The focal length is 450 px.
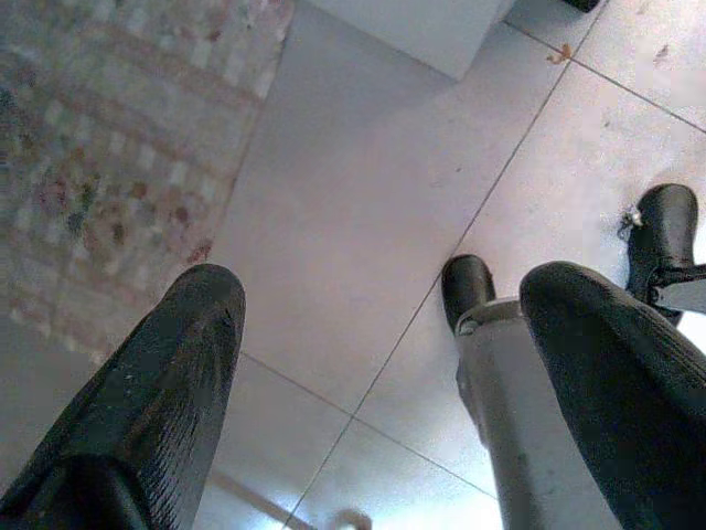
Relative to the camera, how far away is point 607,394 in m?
0.07

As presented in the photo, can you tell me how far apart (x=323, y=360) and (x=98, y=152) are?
448 millimetres

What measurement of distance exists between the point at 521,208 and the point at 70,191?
652 millimetres

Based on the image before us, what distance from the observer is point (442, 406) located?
2.145 ft

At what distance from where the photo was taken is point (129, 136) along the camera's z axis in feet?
2.11

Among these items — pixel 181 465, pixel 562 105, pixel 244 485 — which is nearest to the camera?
pixel 181 465

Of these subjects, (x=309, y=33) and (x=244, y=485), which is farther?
(x=244, y=485)

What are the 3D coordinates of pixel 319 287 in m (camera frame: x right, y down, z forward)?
(-0.055, 0.034, 0.645)

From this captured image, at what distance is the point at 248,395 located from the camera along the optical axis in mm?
691

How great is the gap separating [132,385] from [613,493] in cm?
7.7

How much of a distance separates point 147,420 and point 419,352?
608 mm

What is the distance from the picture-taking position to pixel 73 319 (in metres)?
0.71

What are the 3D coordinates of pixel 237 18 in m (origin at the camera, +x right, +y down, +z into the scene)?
(-0.158, -0.324, 0.592)

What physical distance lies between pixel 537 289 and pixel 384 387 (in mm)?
588

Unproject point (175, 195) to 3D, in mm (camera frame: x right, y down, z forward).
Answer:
(-262, -97, 649)

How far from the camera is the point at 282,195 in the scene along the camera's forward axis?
62.8cm

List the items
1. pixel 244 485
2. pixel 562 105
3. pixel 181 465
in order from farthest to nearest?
pixel 244 485 → pixel 562 105 → pixel 181 465

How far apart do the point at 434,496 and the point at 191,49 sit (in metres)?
0.73

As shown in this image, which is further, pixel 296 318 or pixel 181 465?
pixel 296 318

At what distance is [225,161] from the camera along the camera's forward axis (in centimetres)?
62.9

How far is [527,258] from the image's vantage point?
1.975ft

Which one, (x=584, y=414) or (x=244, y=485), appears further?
(x=244, y=485)

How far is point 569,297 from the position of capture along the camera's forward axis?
87 millimetres
